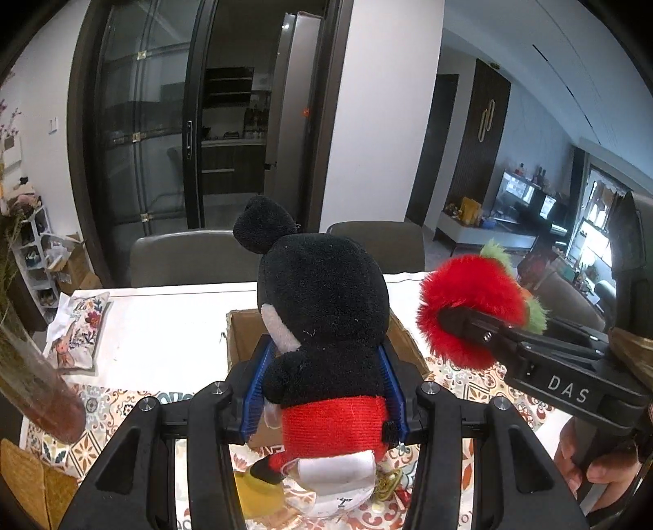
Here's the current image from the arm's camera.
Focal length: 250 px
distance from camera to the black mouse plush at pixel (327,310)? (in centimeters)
9.2 centimeters
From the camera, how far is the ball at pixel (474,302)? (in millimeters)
126 millimeters
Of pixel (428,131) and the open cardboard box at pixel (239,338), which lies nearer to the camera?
the open cardboard box at pixel (239,338)
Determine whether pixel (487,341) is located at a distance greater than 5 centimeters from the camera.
yes
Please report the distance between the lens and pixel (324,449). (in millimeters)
67 millimeters
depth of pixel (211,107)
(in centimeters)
254.2 centimeters
